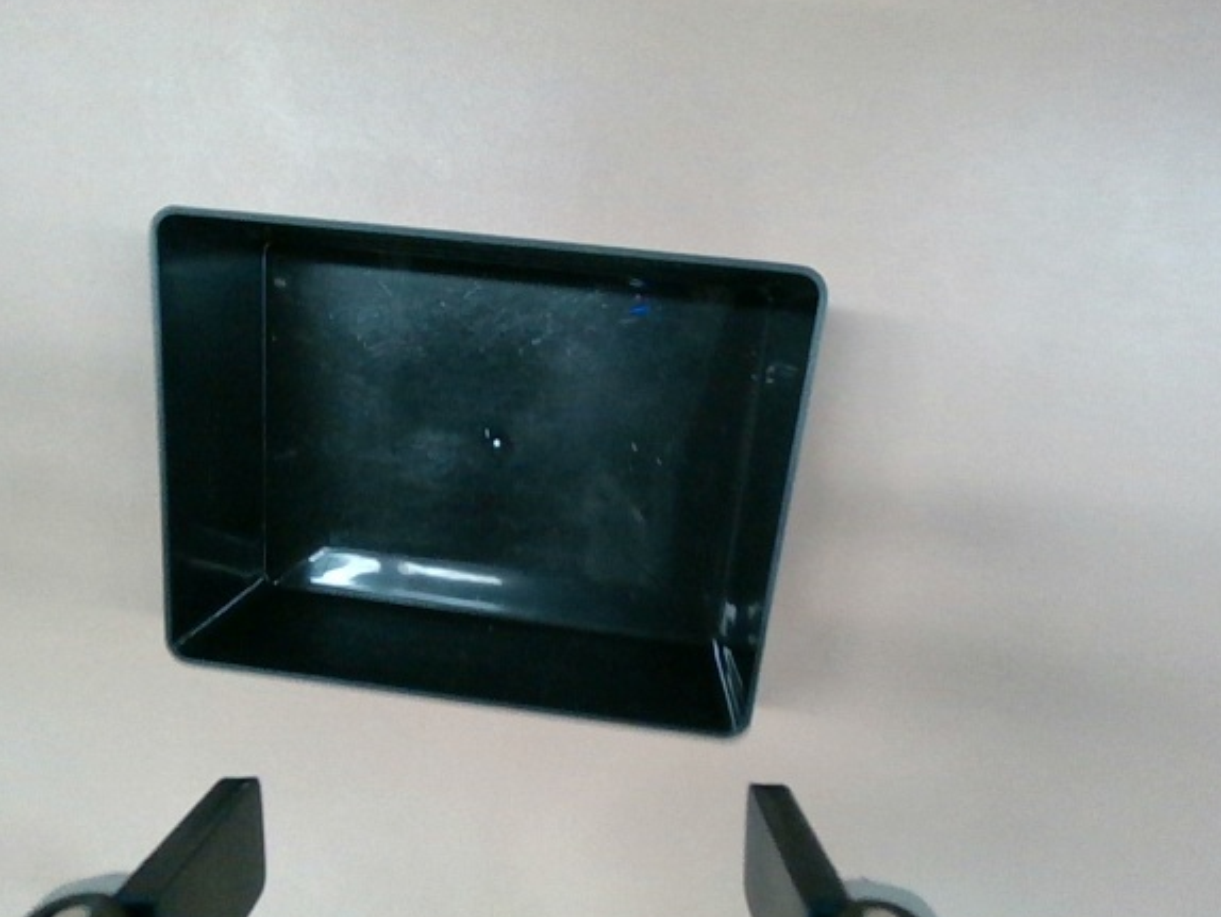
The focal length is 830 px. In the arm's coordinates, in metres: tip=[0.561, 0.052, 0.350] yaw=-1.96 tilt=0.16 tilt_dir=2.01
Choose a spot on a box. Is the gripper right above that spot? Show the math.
Box: at (764, 505)
Spot straight below the gripper: (606, 467)
Error right in the image ≈ 0.090 m
Error up in the image ≈ -0.011 m
Image right, in the arm's axes = (cos(yaw), sin(yaw)) = (cos(-1.96), sin(-1.96)) = (-0.379, -0.925)
Image up, in the arm's axes = (-sin(yaw), cos(yaw)) = (0.925, -0.379)
Move = error right * image right + error up * image up = 0.090 * (-0.379, -0.925) + (-0.011) * (0.925, -0.379) = (-0.044, -0.079) m
Target = tip + move = (0.561, 0.052) + (-0.044, -0.079) = (0.517, -0.027) m
Length of the move = sqrt((-0.044)^2 + (-0.079)^2) = 0.090 m
Lined up (within 0.02 m)? 0.090 >= 0.02, so no
